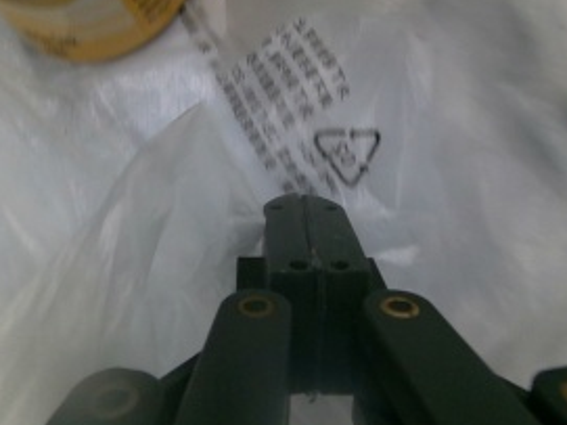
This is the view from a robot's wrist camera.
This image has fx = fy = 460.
[request] Say the depth of pixel (463, 32).
[reply] 14.6 cm
[request] What's the depth of pixel (507, 248) in this frame?
[reply] 13.8 cm
[request] Pixel (143, 70) is how far from the camera?
[reply] 14.9 cm
